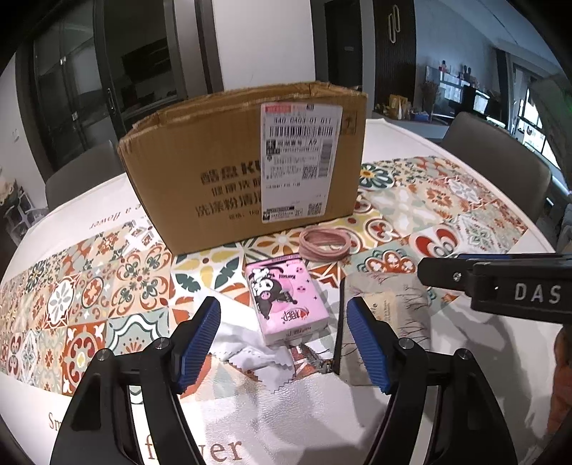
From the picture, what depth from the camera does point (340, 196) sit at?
23.8 cm

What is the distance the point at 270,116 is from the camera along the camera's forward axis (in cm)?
15.6

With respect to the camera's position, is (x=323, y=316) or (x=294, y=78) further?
(x=294, y=78)

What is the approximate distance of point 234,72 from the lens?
97.0cm

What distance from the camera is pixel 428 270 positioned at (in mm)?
113

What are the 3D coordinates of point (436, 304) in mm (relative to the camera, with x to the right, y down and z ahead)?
(148, 59, 170)

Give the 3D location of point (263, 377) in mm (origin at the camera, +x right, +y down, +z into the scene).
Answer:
(-15, 101, 144)

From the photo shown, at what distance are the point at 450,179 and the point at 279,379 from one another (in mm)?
446

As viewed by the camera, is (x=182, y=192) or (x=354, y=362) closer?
(x=354, y=362)

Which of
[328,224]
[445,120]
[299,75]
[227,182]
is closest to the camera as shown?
[227,182]

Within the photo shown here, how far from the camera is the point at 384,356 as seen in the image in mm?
68

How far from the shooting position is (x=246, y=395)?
0.136 meters

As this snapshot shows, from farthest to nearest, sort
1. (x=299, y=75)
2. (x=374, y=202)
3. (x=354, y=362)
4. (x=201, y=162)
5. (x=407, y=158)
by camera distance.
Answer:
1. (x=299, y=75)
2. (x=407, y=158)
3. (x=374, y=202)
4. (x=201, y=162)
5. (x=354, y=362)

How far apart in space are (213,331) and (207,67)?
1.400 meters

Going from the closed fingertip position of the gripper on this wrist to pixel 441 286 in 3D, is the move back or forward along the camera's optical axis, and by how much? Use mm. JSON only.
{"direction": "back", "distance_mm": 28}

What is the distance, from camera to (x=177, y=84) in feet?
3.550

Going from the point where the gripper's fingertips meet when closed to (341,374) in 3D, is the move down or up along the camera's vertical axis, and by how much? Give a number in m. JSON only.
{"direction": "down", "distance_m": 0.062}

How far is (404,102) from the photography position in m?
1.730

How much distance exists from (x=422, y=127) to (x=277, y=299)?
271.5cm

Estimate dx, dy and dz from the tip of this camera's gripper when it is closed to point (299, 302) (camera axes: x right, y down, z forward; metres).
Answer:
(0.012, 0.009, 0.030)

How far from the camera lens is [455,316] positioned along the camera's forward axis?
0.157 m

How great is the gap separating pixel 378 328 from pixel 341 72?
344.6 centimetres

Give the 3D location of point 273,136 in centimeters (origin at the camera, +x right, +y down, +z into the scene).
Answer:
(-0.8, -9.0, 16.9)

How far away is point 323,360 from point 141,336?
17.1cm

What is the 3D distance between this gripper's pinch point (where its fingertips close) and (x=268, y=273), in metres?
0.052

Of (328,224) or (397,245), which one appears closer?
(397,245)

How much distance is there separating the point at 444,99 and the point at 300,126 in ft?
11.623
